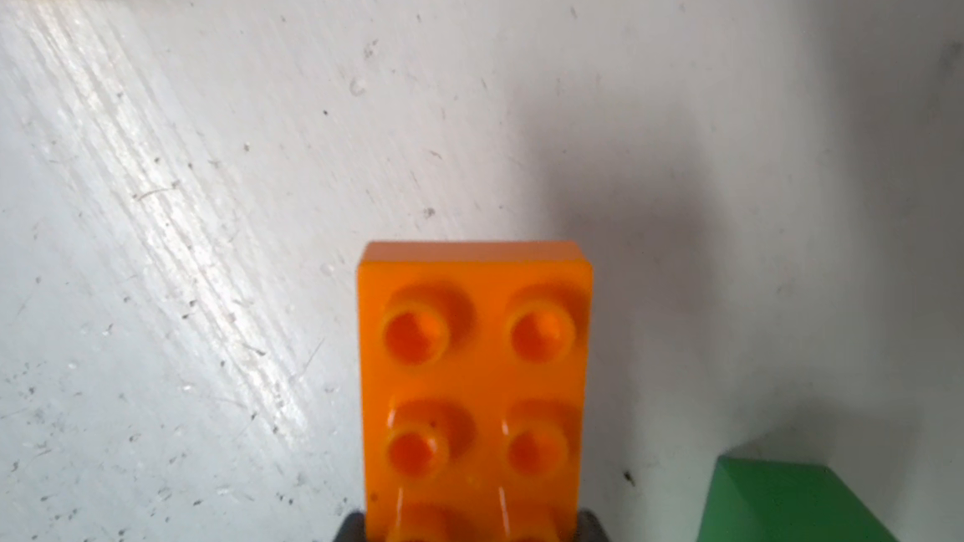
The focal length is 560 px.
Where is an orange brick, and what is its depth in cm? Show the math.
Position in the image: (476, 383)
Edge pixels: (364, 484), (578, 484)
Apparent size = 578 - 364 = 214 px
True size: about 3.0 cm
Distance from the camera = focal length * true size / apparent size = 560 * 3.0 / 214 = 7.9 cm
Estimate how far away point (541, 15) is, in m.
0.11
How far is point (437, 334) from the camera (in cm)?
7.4
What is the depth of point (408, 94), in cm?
11.1
